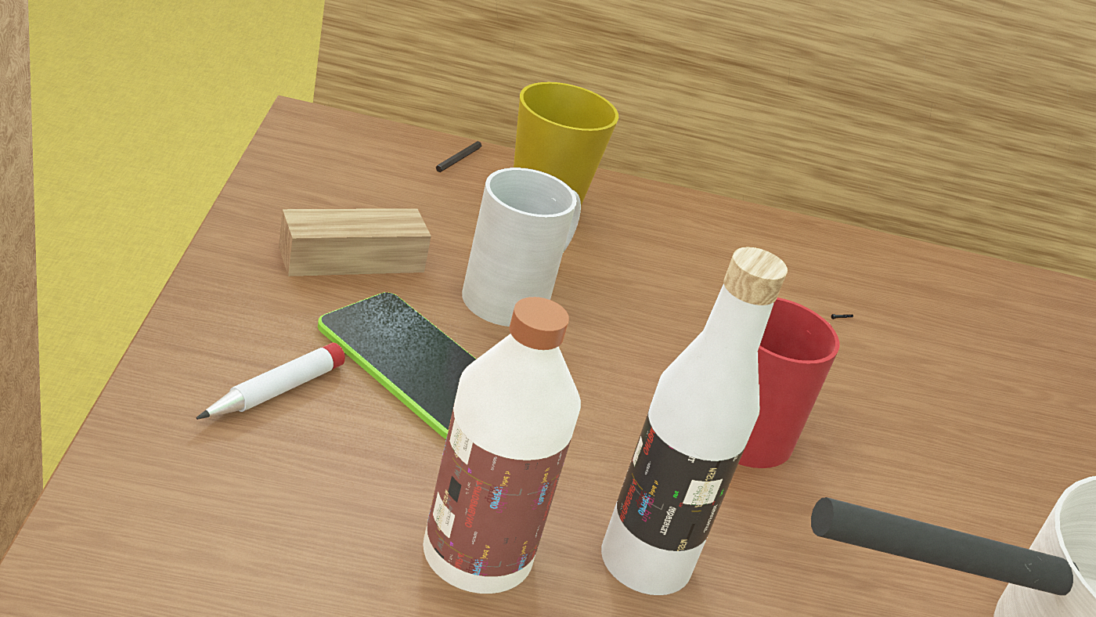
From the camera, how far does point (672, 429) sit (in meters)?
0.675

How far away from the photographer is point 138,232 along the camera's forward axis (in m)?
2.246

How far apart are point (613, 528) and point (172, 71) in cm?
234.3

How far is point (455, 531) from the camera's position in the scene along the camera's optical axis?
2.269ft

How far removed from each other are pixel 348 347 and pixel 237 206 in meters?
0.207

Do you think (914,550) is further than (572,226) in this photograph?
No

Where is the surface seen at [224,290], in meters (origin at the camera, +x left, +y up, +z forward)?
(0.243, 0.014, 0.897)

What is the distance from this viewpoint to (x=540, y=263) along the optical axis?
909 mm

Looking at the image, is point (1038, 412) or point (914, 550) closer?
point (914, 550)

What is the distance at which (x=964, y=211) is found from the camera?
148.4 cm

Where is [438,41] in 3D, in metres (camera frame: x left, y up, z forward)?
(0.129, 0.313, 1.400)

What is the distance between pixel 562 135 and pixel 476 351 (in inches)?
8.49

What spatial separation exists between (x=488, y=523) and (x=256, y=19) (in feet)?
8.832

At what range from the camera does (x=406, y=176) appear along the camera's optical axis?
1092 mm

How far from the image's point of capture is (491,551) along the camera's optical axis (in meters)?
0.692

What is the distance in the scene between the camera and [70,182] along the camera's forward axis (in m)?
2.328

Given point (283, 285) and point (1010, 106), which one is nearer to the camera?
point (283, 285)

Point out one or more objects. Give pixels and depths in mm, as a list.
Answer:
- mug [518,241]: 893 mm
- bottle [694,435]: 669 mm
